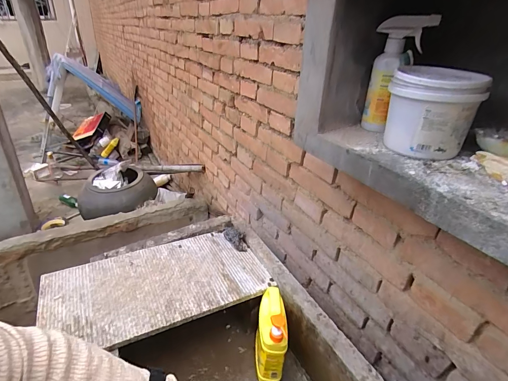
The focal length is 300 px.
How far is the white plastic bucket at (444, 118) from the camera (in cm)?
48.6
